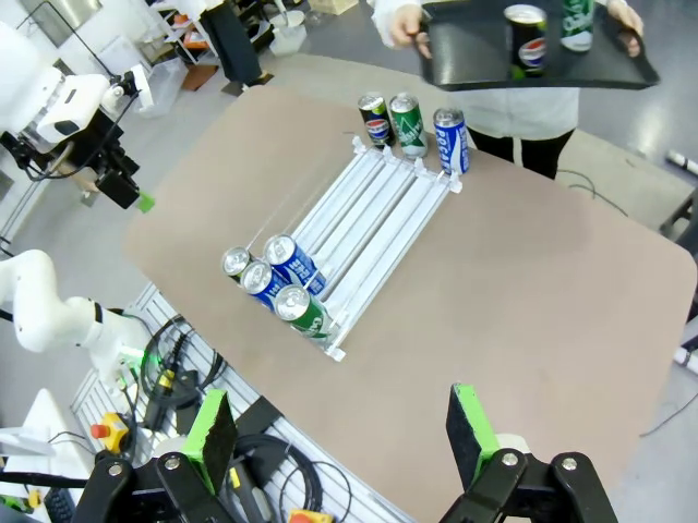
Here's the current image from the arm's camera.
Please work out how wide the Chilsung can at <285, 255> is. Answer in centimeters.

4.7 cm

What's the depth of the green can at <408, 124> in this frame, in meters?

0.666 m

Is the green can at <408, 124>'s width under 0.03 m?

nope

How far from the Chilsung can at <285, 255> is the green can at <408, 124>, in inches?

12.7 in

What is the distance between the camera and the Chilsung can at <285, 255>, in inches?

22.5 in

